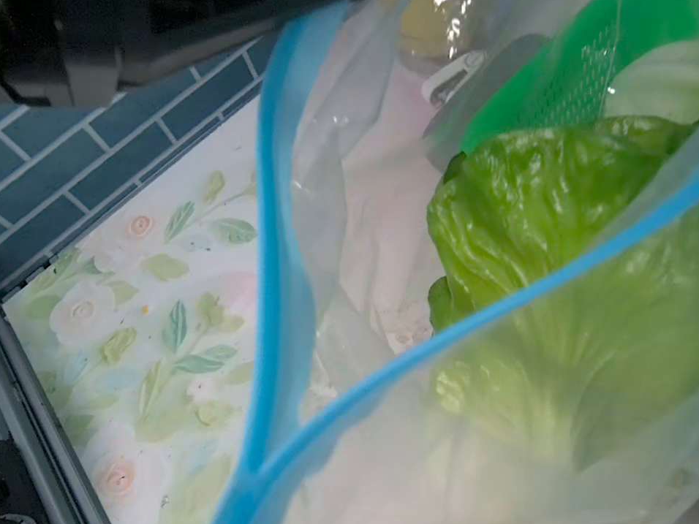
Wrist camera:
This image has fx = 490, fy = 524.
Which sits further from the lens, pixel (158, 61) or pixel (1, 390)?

pixel (1, 390)

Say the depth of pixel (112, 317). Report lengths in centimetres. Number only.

49.1

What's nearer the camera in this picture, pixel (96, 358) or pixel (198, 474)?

pixel (198, 474)

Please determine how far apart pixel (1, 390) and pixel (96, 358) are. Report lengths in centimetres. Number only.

9.0

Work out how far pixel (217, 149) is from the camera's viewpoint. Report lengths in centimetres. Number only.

57.1

